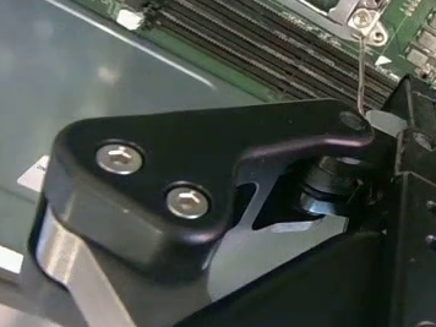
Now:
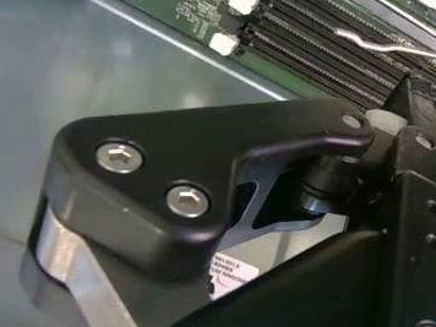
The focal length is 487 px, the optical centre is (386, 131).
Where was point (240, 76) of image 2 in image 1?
[150, 51]
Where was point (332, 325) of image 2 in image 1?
on the gripper
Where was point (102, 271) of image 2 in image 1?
on the gripper
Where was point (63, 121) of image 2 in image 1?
out of view
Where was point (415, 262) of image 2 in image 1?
on the gripper
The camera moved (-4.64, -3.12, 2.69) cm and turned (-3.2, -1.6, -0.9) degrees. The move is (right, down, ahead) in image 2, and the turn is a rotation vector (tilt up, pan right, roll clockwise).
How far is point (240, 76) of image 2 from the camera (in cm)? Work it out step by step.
Match in image 1: (150, 51)
Lens distortion: small
Corrected for the turn = (150, 51) rotated by (3.2, 1.6, 0.9) degrees = (166, 20)
Shift in x = 166 - 240 = -74 px
Pixels from centre = 166 - 386 = -220 px
Depth = (focal length × move right - pixels from centre × move ahead) / shift = (487 × (-4.64) - (-220) × 2.69) / (-74) = (-2259.68 - (-591.8)) / (-74) = -1667.88 / (-74) = 22.5 cm
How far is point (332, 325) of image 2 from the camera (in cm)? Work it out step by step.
Match in image 1: it moves with the camera, so can't triangulate
Estimated depth ≈ 6.9 cm
